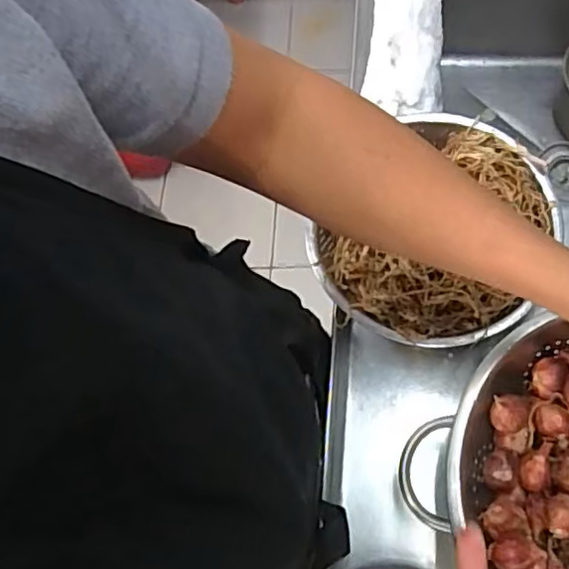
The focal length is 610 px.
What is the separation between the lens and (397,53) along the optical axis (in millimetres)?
682

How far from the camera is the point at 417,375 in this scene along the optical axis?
575 mm

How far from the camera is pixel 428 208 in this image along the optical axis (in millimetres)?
336

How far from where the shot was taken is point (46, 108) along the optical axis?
0.216 metres

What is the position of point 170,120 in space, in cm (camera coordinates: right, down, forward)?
(-4.8, -7.8, 29.6)

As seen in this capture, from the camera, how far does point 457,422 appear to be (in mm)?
454

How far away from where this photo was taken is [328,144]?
0.338 m

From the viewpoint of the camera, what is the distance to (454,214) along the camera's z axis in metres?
0.335

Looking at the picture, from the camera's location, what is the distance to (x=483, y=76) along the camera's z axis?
104.2 cm

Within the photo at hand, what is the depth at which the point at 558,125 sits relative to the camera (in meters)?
0.998
